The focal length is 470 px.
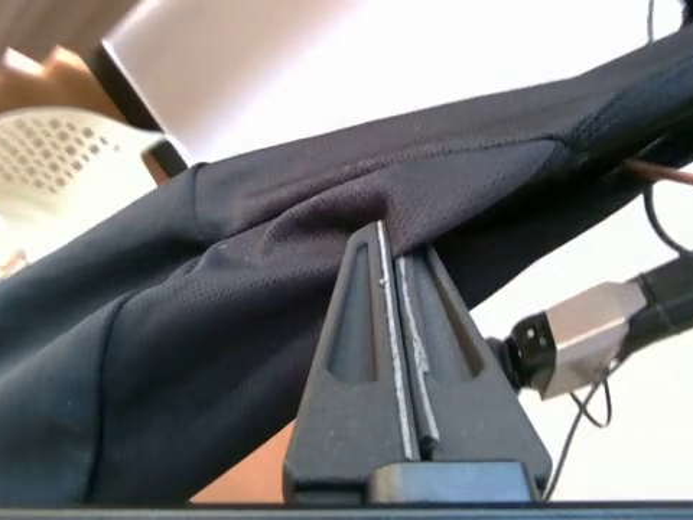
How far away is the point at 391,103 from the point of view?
1269mm

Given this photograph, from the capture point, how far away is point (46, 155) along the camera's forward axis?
1.007 metres

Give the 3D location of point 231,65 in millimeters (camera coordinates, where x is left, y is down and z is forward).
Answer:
(330, -561, 1347)

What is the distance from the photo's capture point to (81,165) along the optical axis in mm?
1060

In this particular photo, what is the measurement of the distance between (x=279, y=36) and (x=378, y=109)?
338mm

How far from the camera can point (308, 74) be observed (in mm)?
1304

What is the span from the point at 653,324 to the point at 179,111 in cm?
138.2

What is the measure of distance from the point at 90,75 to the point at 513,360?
1.505m

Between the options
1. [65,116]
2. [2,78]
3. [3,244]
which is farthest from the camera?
[2,78]

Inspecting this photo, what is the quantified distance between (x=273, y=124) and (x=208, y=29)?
0.314 m

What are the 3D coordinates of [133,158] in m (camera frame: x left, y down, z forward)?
(0.481, -0.231, 1.058)

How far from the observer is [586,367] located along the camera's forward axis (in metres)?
0.526

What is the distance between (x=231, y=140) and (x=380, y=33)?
1.796ft

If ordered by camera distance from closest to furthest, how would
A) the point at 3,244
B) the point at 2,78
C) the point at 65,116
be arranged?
the point at 3,244
the point at 65,116
the point at 2,78

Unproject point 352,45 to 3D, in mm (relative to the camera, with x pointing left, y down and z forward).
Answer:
(-18, -572, 1241)

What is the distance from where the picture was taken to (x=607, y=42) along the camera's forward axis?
1072 mm

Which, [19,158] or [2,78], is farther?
[2,78]

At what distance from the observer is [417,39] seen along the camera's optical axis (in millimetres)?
1189

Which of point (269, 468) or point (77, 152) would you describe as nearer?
point (77, 152)

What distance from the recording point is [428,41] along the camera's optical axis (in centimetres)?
118.4

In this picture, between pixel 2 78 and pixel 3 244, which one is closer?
pixel 3 244

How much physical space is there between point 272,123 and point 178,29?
0.372 metres

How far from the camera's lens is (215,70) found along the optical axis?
136.4 cm
